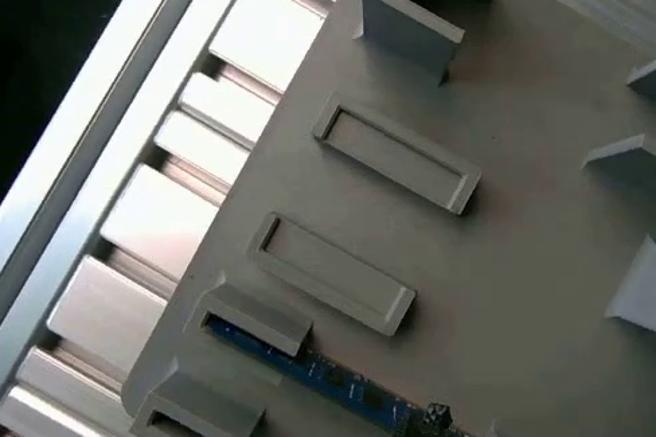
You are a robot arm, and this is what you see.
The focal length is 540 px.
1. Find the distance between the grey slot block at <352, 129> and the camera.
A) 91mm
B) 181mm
B
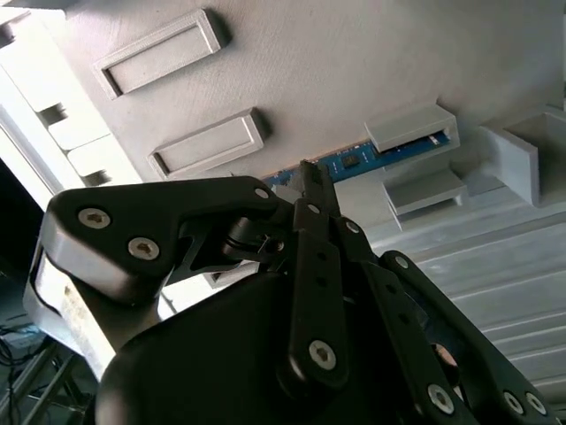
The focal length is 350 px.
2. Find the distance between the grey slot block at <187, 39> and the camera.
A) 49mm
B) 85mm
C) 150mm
C
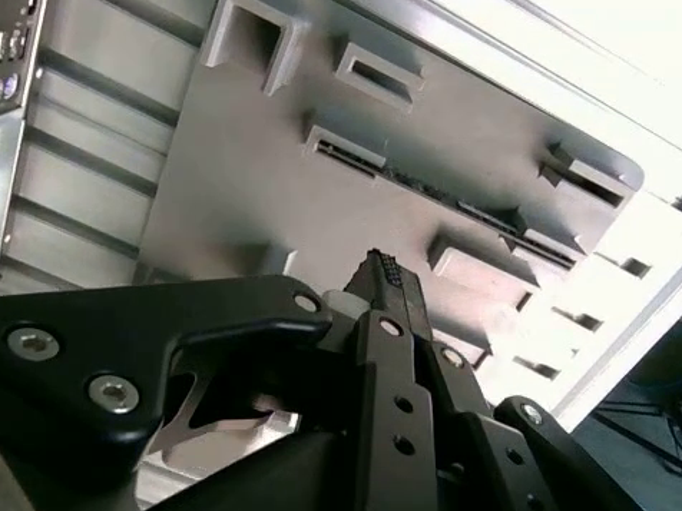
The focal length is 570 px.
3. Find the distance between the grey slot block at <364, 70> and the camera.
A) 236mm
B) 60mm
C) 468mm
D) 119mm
A
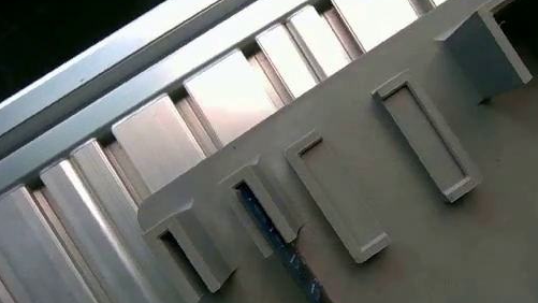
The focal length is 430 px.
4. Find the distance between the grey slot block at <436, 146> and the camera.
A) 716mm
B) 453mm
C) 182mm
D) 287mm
C
